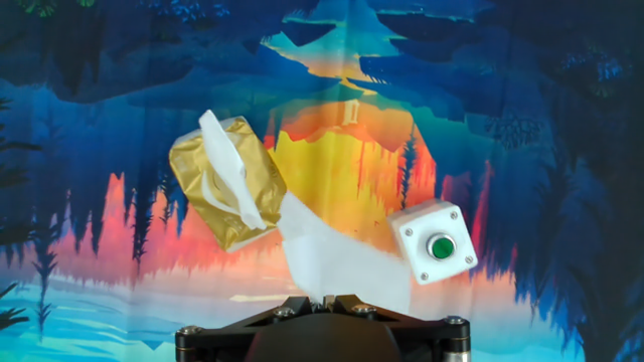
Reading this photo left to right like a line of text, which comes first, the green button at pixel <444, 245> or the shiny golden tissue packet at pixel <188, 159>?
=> the shiny golden tissue packet
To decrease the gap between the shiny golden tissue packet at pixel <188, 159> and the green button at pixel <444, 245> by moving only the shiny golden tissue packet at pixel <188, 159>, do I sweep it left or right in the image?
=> right
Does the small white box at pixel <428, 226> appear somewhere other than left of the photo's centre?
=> yes
